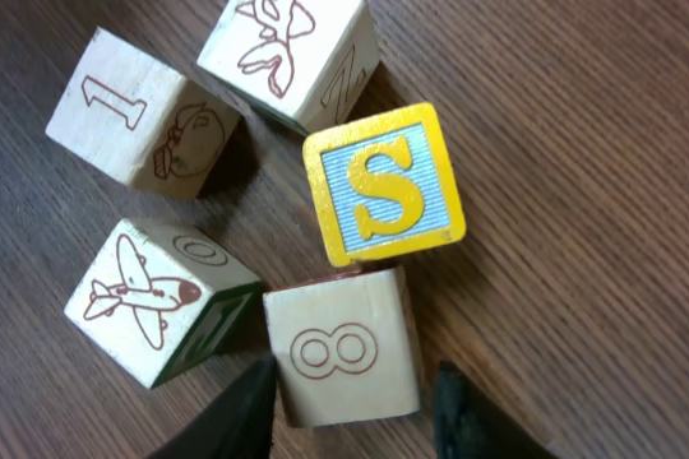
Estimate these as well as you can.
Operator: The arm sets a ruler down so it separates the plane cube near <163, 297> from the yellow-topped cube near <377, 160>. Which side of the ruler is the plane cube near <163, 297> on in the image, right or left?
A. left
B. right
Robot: A
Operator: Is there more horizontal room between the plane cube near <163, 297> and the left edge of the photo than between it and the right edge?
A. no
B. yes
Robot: A
